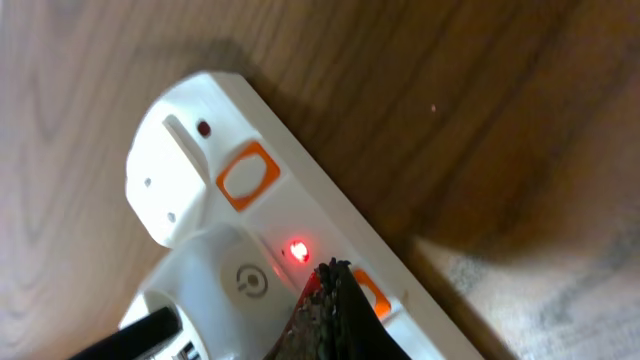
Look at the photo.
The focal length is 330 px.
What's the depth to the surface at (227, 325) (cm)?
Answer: 7.9 centimetres
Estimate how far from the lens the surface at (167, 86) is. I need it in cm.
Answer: 15.9 centimetres
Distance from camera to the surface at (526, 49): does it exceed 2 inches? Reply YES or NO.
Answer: YES
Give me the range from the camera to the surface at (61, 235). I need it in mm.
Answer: 269 millimetres
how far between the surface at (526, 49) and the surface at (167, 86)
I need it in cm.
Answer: 14.9 centimetres
